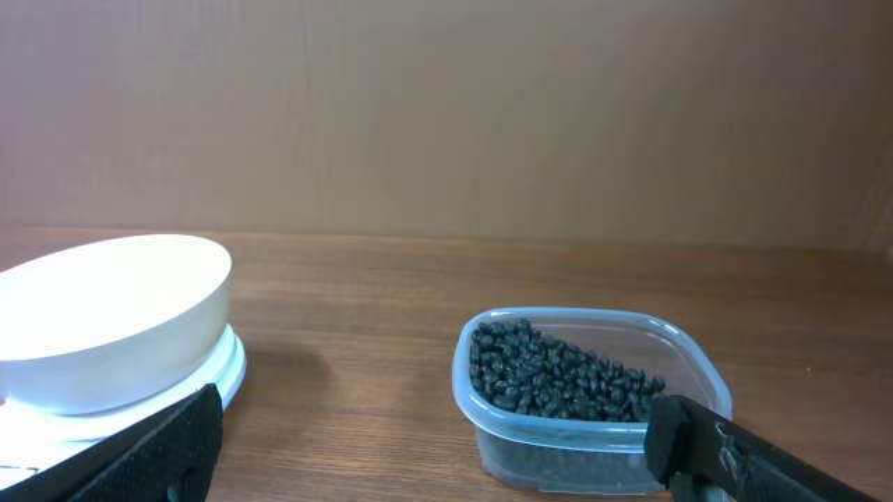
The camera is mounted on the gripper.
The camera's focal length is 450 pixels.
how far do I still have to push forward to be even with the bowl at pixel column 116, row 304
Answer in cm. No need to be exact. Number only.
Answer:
25
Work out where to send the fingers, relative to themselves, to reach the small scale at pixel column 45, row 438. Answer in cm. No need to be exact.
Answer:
left: 25, down: 16, forward: 14
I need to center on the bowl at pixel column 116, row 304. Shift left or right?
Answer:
left
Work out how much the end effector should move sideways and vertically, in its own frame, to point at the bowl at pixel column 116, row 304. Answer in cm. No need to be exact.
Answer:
left: 28, down: 13
